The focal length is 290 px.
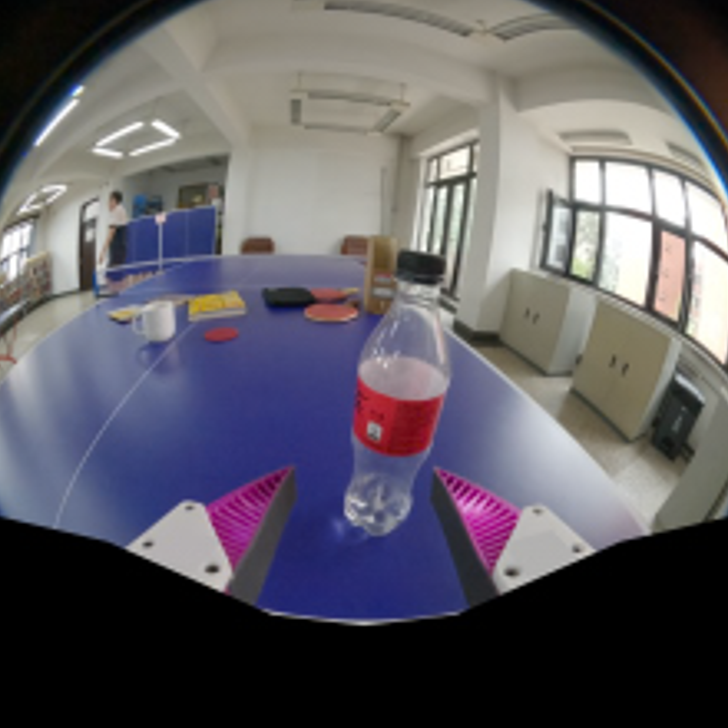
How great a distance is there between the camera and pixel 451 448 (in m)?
0.362

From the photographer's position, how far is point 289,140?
15.625 feet

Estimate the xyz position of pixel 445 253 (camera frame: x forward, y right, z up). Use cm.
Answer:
(484.0, 146.8, 200.9)

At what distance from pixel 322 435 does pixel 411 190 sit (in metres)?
6.645

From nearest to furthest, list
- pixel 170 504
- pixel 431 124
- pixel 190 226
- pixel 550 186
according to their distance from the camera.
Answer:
pixel 170 504 → pixel 550 186 → pixel 431 124 → pixel 190 226

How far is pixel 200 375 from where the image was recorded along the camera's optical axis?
0.468 metres

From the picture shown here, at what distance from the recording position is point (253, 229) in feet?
18.285

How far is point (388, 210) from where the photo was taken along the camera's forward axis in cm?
603.0

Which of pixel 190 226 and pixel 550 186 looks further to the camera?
pixel 190 226

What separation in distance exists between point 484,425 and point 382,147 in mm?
7031

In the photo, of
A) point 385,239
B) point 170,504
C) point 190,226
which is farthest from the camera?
point 190,226

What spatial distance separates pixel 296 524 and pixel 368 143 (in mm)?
7139

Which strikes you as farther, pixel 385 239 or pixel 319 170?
pixel 319 170

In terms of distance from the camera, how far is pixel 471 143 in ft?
11.368

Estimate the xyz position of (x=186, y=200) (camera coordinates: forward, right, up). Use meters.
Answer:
(6.492, -5.422, 5.008)

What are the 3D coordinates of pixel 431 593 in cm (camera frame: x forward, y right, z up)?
(17.7, 5.7, -19.2)

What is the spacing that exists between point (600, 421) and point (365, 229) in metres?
5.962

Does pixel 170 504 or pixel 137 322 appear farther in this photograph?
pixel 137 322

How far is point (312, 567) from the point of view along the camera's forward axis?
0.198 meters

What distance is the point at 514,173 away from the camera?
2.383 meters

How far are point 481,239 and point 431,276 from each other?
3343mm

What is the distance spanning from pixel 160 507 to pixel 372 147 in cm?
716.4

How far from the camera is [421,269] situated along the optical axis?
15.6 centimetres
